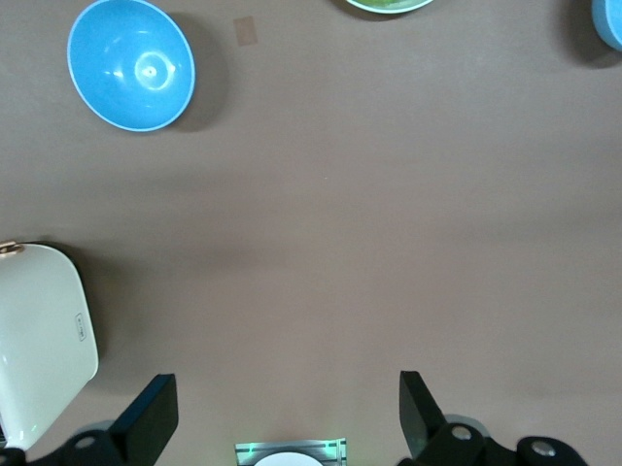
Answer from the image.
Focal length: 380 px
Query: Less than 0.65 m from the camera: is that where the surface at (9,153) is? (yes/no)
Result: Yes
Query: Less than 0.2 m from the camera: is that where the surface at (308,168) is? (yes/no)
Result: No
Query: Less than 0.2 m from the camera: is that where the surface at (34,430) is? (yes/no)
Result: No
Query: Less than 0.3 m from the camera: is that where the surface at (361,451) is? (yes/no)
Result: No
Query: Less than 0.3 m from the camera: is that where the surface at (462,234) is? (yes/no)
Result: No
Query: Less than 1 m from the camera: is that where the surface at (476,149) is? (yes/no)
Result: Yes
